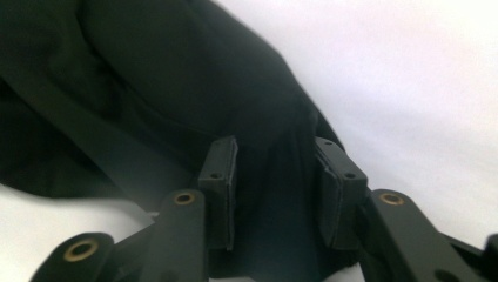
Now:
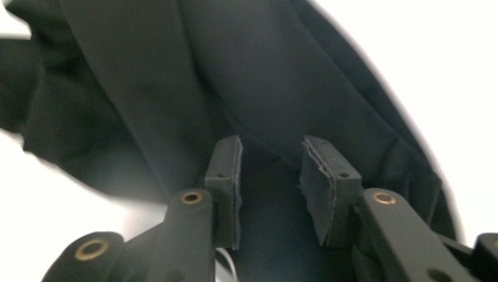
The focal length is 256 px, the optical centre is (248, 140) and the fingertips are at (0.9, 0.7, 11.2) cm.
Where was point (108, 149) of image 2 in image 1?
[48, 161]
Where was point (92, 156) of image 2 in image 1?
[33, 169]
